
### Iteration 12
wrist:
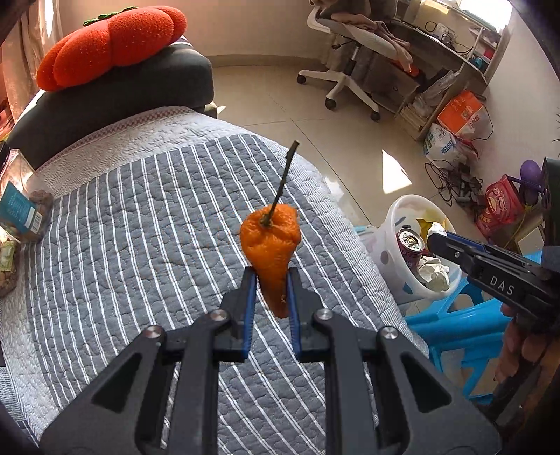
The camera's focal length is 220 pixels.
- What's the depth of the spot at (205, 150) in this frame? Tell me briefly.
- 32.4 centimeters or so.
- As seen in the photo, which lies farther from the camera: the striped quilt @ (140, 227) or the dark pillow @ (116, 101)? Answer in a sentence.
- I'd go with the dark pillow.
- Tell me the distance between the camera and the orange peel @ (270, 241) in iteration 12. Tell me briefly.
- Around 10.9 centimeters.
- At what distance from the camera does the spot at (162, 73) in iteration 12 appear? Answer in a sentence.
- That's 31.6 centimeters.

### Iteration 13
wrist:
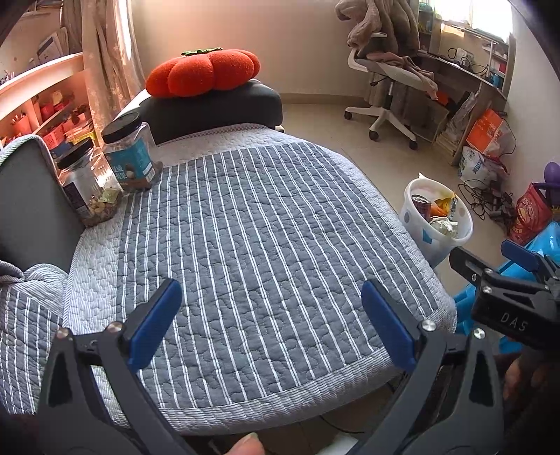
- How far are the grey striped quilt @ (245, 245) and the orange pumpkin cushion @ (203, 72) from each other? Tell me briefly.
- About 44.6 centimeters, straight-line.
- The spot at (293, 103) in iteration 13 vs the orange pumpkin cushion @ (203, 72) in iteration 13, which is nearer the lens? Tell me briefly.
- Closer: the orange pumpkin cushion @ (203, 72) in iteration 13
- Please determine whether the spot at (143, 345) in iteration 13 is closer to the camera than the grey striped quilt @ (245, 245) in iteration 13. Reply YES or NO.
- YES
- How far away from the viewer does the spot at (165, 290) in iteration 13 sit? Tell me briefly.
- Close to 9.6 centimeters.
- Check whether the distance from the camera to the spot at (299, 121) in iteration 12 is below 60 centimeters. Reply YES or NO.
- NO
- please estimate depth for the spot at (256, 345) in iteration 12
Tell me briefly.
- 20.4 centimeters or so.
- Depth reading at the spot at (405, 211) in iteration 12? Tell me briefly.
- 35.2 centimeters from the camera.
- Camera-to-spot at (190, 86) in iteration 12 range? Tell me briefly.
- Around 37.1 centimeters.
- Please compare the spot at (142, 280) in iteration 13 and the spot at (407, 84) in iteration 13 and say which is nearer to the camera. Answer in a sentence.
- The spot at (142, 280) in iteration 13 is the nearer one.
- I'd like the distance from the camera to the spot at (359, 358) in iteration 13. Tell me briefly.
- Roughly 21.5 centimeters from the viewpoint.
